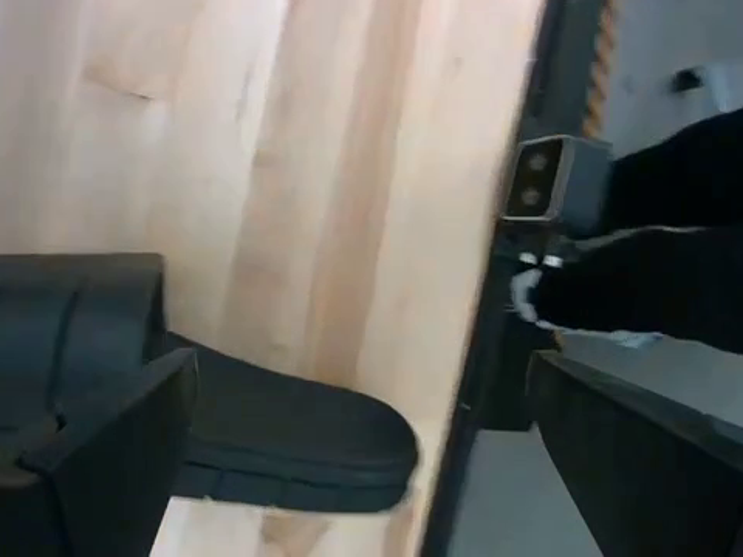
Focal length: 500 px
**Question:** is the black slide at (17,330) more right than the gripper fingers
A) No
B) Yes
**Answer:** A

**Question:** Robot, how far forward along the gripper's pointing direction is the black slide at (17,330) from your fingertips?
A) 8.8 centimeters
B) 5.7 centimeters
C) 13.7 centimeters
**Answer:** B

